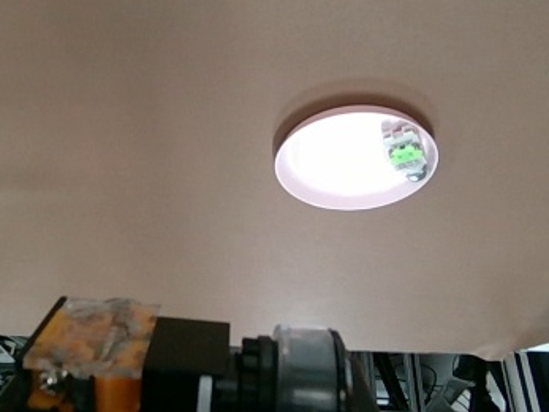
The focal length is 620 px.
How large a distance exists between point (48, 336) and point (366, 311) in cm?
98.3

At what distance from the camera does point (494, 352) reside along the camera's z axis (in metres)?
1.229

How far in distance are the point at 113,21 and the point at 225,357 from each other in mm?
486

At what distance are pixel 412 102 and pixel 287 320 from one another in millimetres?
588

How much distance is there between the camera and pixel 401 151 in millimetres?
672

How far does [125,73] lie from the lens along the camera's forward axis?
1.970 feet

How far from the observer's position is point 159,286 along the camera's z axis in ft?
3.319

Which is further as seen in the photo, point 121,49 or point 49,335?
point 121,49

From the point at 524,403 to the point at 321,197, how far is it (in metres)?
0.657

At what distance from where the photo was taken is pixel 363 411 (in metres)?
0.132

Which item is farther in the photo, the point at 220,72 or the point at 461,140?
the point at 461,140

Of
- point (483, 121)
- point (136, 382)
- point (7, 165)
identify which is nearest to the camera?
point (136, 382)

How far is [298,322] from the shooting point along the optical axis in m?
1.122

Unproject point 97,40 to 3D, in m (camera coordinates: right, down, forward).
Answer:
(-0.168, -0.157, 0.564)

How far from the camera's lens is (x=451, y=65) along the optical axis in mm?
596

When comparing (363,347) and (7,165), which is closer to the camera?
(7,165)

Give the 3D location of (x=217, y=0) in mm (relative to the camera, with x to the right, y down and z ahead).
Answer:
(-50, -180, 528)

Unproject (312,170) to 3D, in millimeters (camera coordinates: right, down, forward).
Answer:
(43, -42, 720)

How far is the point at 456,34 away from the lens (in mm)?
563

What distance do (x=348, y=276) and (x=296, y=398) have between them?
33.59 inches

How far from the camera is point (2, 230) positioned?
86.7 centimetres

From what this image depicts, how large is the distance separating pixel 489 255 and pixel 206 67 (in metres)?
0.530

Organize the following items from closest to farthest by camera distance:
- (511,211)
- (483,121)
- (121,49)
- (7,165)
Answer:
(121,49) → (483,121) → (7,165) → (511,211)
